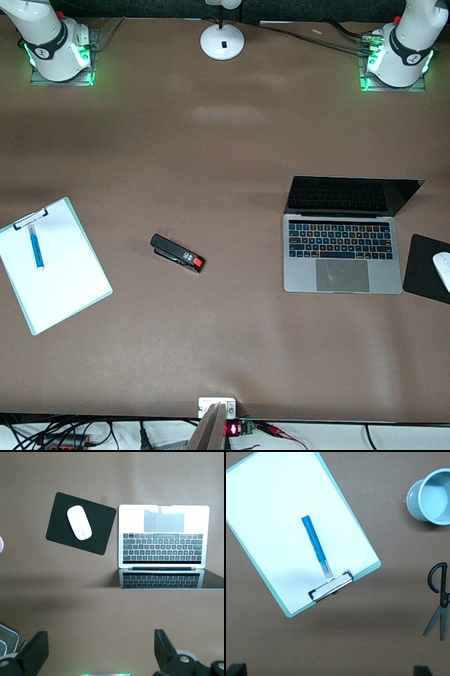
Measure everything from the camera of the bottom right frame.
**width check, the clipboard seen at (291, 517) vs 50cm: is it wider**
No

